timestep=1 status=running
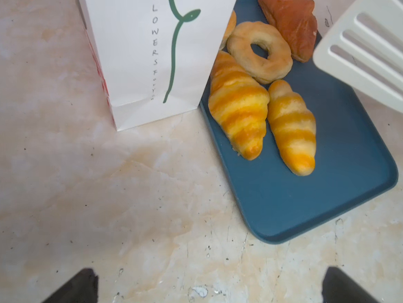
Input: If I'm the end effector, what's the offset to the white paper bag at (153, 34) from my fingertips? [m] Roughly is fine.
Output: left by 0.04 metres; up by 0.08 metres; forward by 0.14 metres
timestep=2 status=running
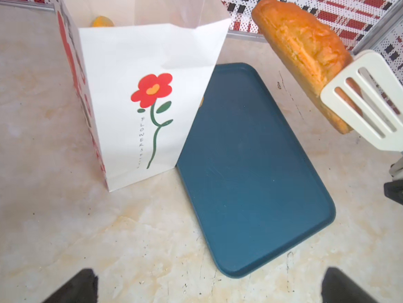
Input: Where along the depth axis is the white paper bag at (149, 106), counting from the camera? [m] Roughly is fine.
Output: 0.23 metres
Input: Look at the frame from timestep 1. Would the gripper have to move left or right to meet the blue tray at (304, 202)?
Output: right
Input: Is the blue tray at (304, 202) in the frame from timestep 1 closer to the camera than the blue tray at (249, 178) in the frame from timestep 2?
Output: yep
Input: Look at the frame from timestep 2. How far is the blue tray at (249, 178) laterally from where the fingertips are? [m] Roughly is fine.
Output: right by 0.08 metres
